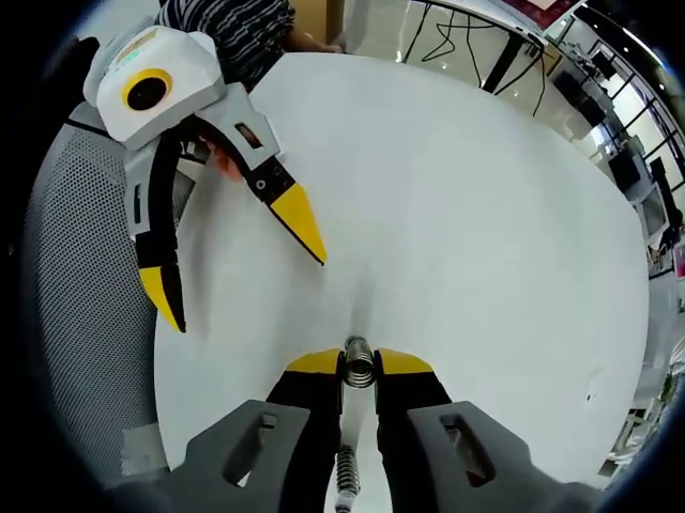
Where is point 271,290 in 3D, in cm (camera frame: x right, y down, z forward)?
(-6.3, 2.9, 16.8)

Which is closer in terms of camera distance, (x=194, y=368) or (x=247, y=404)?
(x=247, y=404)

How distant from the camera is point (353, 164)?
7.95 inches

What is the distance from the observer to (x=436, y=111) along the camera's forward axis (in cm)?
23.3

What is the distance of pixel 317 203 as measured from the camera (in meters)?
0.19

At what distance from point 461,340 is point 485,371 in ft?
0.14

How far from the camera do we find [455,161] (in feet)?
0.69

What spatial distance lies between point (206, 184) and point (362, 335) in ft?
0.68

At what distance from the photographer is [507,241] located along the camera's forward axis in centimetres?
19.2

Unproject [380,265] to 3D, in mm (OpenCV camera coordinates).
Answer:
(23, 10, 178)

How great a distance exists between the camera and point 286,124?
21.3 centimetres

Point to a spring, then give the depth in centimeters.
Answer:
(359, 363), 10.1 centimeters

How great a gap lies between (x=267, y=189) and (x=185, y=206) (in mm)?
138

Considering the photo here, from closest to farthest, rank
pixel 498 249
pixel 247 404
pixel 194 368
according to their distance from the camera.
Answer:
pixel 247 404
pixel 194 368
pixel 498 249

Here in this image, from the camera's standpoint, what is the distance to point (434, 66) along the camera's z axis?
0.52 m

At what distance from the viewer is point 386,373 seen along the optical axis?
80 millimetres

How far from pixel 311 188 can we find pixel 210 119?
11.0 centimetres

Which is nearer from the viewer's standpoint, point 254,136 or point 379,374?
point 379,374
